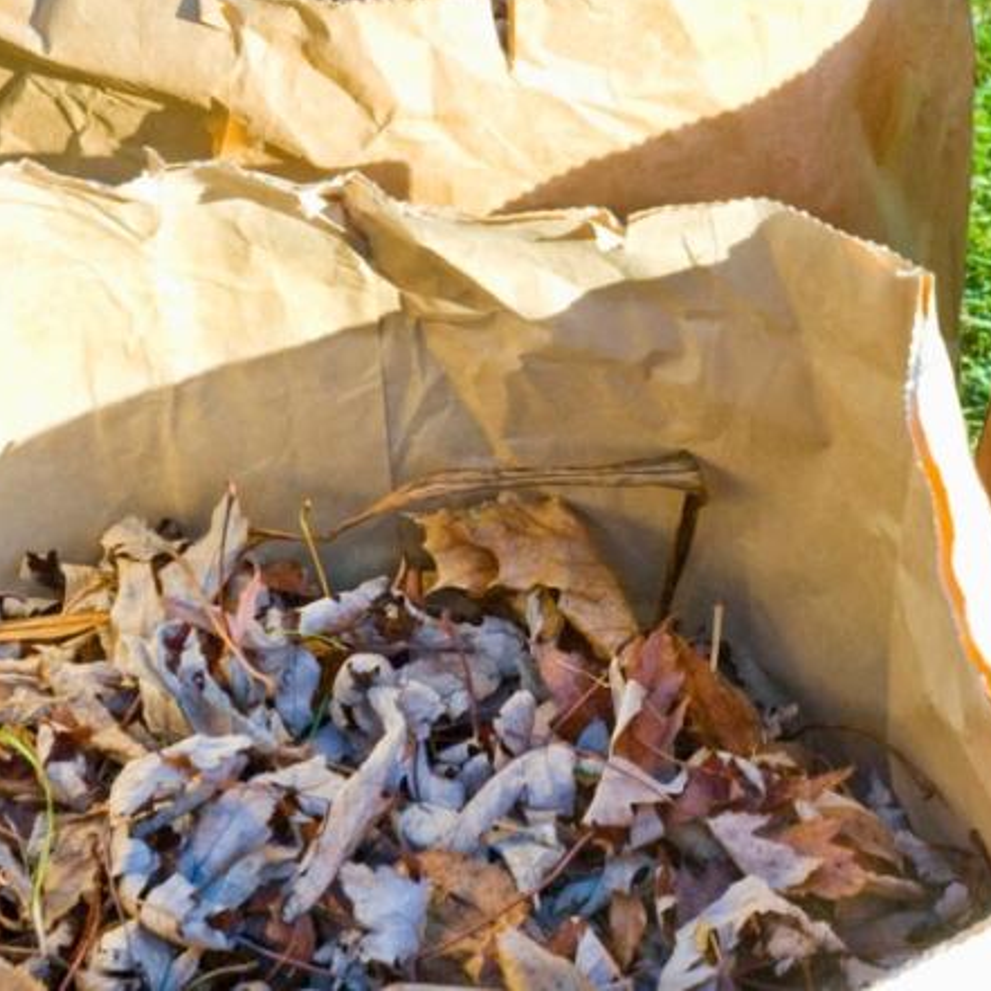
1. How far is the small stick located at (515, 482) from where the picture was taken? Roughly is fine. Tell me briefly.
About 1.16 metres.
